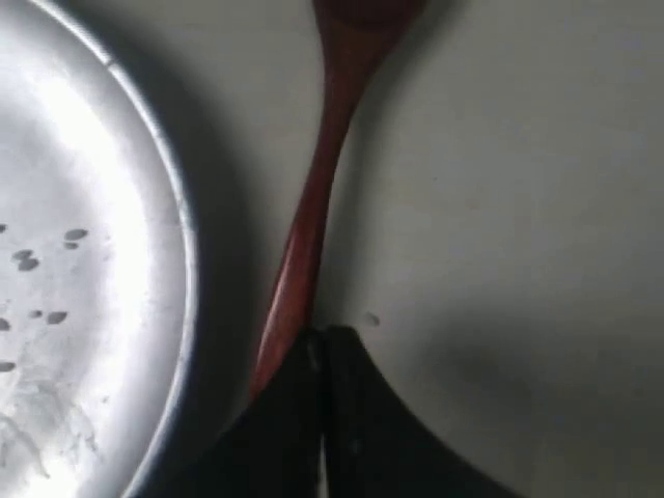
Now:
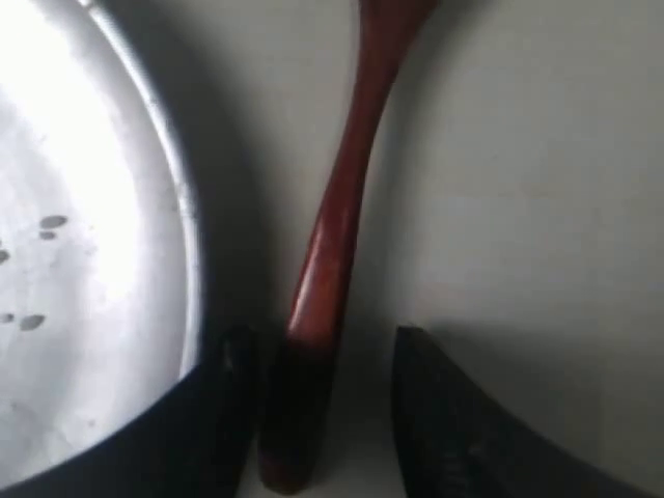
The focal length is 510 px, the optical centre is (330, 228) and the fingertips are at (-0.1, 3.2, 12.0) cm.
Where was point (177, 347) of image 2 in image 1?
[178, 333]
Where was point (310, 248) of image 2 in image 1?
[285, 255]
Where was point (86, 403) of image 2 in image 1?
[100, 383]
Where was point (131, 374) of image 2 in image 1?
[137, 357]
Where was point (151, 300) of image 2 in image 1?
[155, 296]
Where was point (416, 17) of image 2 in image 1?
[369, 64]
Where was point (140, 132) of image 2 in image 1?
[147, 160]
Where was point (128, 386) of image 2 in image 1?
[135, 368]
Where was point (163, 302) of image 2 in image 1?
[165, 297]
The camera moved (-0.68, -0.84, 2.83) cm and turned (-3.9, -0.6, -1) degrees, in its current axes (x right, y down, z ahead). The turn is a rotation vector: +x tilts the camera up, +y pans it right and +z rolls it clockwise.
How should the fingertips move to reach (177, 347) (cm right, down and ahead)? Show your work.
In image 1: (178, 333)
Lens distortion: small
With the camera's turn undone = (178, 333) rotated by (3.9, 0.6, 1) degrees = (184, 294)
Disparity in y = 294 - 347 = -53 px
Pixels from centre = 294 - 228 = 66 px
Depth = (focal length · move down - pixels from centre · move ahead) / disparity = (510 · (-0.84) - 66 · 2.83) / (-53) = (-428.4 - 186.78) / (-53) = -615.18 / (-53) = 11.6 cm
Right of the camera = (x - centre x) · depth / focal length = (177 - 330) · 11.6 / 510 = -3.5 cm
Down from the camera = (y - centre y) · depth / focal length = (347 - 228) · 11.6 / 510 = 2.7 cm
From the fingertips = (right, down, depth) - fingertips = (-3.5, 2.7, 11.6) - (-0.1, 3.2, 12.0) = (-3.4, -0.5, -0.4) cm
Between the fingers? maybe
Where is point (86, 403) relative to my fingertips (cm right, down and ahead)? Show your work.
In image 1: (100, 383)
Lens distortion: small
With the camera's turn undone = (100, 383) rotated by (3.9, 0.6, 1) degrees = (108, 341)
Disparity in y = 341 - 403 = -62 px
Pixels from centre = 341 - 228 = 113 px
Depth = (focal length · move down - pixels from centre · move ahead) / disparity = (510 · (-0.84) - 113 · 2.83) / (-62) = (-428.4 - 319.79) / (-62) = -748.19 / (-62) = 12.1 cm
Right of the camera = (x - centre x) · depth / focal length = (86 - 330) · 12.1 / 510 = -5.8 cm
Down from the camera = (y - centre y) · depth / focal length = (403 - 228) · 12.1 / 510 = 4.2 cm
From the fingertips = (right, down, depth) - fingertips = (-5.8, 4.2, 12.1) - (-0.1, 3.2, 12.0) = (-5.7, 1.0, 0.1) cm
Between the fingers? no
